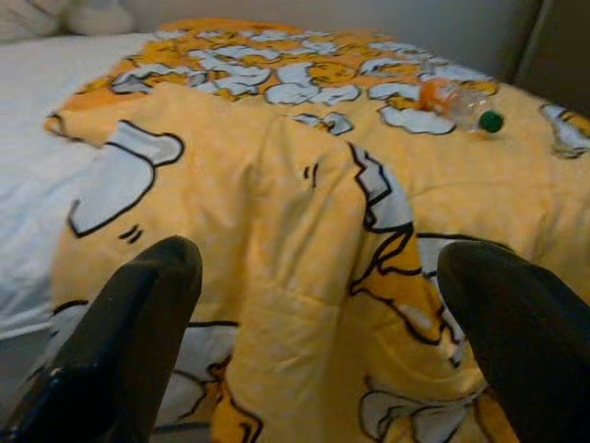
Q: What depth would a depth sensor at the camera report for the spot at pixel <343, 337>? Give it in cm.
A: 37.0 cm
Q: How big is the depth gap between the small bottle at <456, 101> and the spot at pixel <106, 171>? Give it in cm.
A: 14.3 cm
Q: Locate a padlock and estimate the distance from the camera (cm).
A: not in this picture
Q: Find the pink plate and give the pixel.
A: pink plate not found
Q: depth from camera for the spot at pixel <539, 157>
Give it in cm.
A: 44.9 cm
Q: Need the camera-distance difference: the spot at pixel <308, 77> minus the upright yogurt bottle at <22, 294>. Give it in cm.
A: not found
